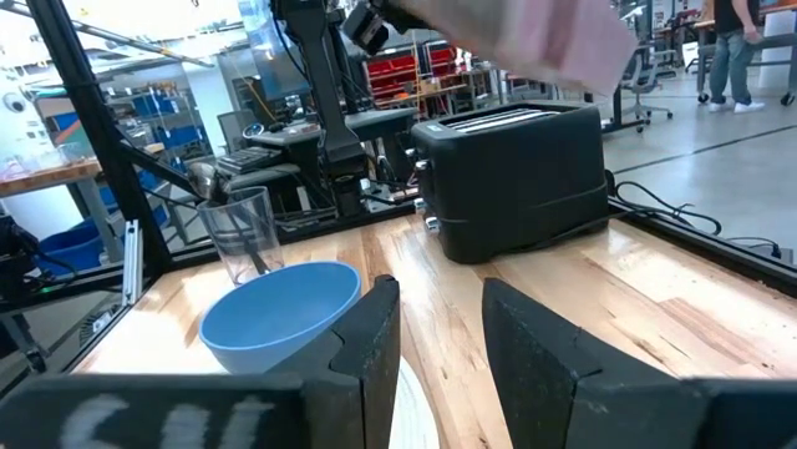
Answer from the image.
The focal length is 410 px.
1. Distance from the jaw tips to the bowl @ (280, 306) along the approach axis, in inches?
roughly 11.1 inches
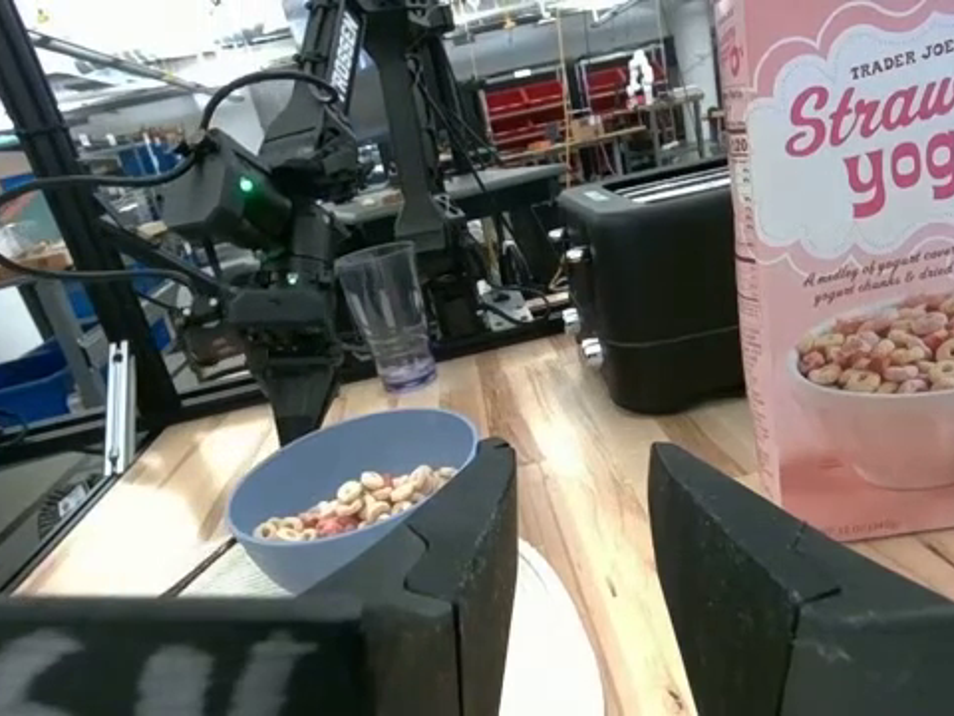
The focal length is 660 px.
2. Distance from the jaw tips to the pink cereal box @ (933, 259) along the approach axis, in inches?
roughly 7.0 inches
